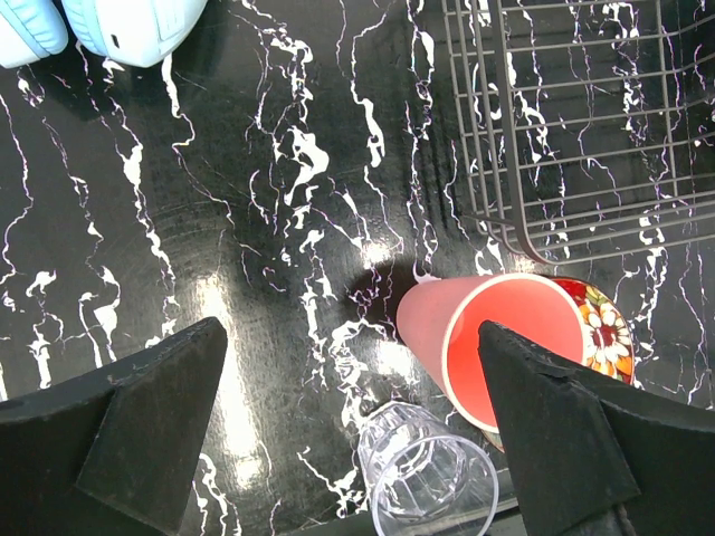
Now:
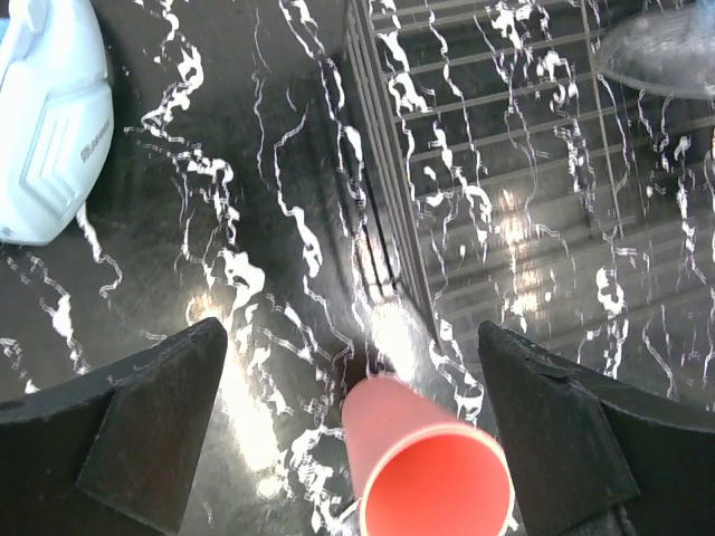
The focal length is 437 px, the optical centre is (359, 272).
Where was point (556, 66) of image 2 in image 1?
[621, 7]
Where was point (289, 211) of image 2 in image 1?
[360, 101]
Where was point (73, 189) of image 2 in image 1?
[177, 21]
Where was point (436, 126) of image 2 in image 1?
[505, 47]
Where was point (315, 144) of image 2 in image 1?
[392, 42]
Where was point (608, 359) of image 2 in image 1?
[644, 302]
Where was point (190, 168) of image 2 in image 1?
[273, 43]
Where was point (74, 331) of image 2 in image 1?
[141, 181]
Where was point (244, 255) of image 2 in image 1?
[311, 135]
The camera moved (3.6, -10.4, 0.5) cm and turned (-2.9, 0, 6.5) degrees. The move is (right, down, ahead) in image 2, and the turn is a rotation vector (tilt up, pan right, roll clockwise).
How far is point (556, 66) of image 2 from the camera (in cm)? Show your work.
In image 1: (621, 7)
Lens distortion: small
Without the rotation = (621, 7) rotated by (2.9, 0, -6.5) degrees = (596, -54)
Disparity in y = -54 − 66 = -120 px
Pixels from centre = -54 − 272 = -326 px
Depth = (focal length × move down − pixels from centre × move ahead) ÷ disparity = (437 × (-10.4) − (-326) × 0.5) ÷ (-120) = (-4544.8 − (-163)) ÷ (-120) = -4381.8 ÷ (-120) = 36.5 cm
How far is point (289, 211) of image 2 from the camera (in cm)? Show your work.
In image 1: (360, 101)
Lens distortion: small
Without the rotation = (360, 101) rotated by (2.9, 0, -6.5) degrees = (339, 76)
Disparity in y = 76 − 211 = -135 px
Pixels from centre = 76 − 272 = -196 px
Depth = (focal length × move down − pixels from centre × move ahead) ÷ disparity = (437 × (-10.4) − (-196) × 0.5) ÷ (-135) = (-4544.8 − (-98)) ÷ (-135) = -4446.8 ÷ (-135) = 32.9 cm
